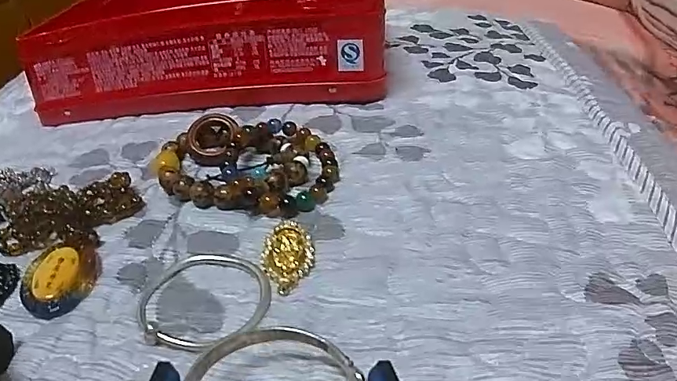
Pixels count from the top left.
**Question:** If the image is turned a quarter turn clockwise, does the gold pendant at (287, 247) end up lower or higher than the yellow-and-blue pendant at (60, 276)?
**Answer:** lower

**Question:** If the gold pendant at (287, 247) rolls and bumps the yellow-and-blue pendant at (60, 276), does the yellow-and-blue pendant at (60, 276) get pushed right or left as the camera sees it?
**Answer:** left

